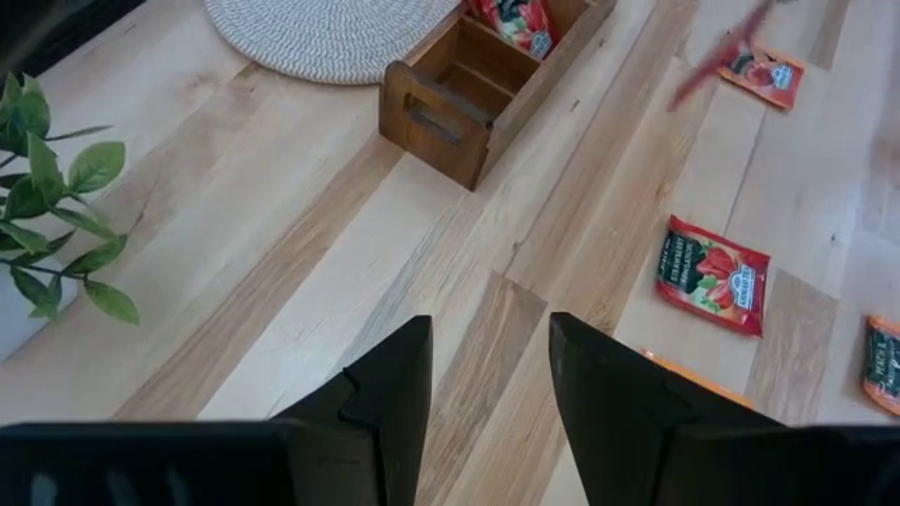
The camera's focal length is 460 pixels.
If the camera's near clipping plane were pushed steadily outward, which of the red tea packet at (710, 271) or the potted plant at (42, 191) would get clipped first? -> The potted plant.
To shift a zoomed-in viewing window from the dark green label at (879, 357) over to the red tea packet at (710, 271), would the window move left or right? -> Left.
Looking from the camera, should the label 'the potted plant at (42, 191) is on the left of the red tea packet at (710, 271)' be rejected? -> No.
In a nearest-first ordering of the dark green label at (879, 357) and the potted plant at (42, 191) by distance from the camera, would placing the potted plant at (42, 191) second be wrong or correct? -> Wrong.
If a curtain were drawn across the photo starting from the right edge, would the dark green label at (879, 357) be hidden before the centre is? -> Yes.
